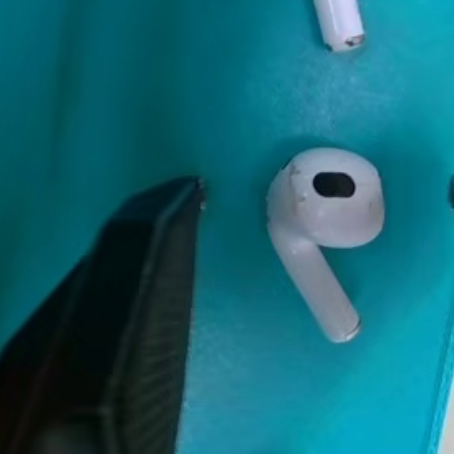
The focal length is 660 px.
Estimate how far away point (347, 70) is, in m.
0.112
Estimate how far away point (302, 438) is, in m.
0.120
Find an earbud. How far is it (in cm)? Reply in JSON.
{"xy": [322, 209], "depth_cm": 10.1}
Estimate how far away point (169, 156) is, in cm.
11.1
